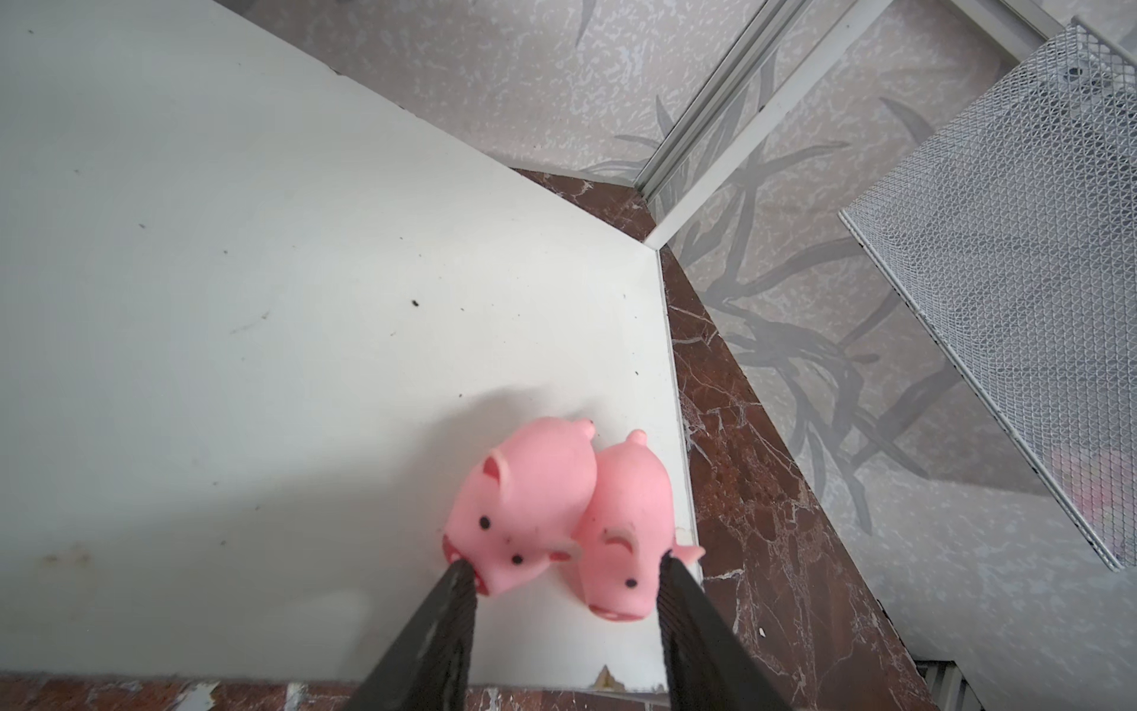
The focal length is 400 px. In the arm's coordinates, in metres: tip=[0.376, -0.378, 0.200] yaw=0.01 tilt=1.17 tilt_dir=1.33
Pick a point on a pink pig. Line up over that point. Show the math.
Pink pig: pixel (527, 492)
Where the gripper would land: (519, 598)
Error right in the picture ≈ -0.011 m, ignoring height (the point only appears right of the landing spot because of the viewpoint)
Error up in the picture ≈ 0.018 m
Picture right, in the arm's axes = (cos(yaw), sin(yaw)) = (cos(0.01), sin(0.01)) = (1.000, 0.010)
Picture up, in the arm's axes = (-sin(yaw), cos(yaw)) = (-0.010, 1.000)
Move = error right × picture right + error up × picture up = -0.011 × (1.000, 0.010) + 0.018 × (-0.010, 1.000) = (-0.011, 0.018) m
Target = tip + move = (0.376, -0.378) + (-0.011, 0.018) = (0.365, -0.360) m
Length of the move = √((-0.011)² + 0.018²) = 0.021 m
Lined up to begin with (within 0.02 m)? 0.021 ≥ 0.02, so no
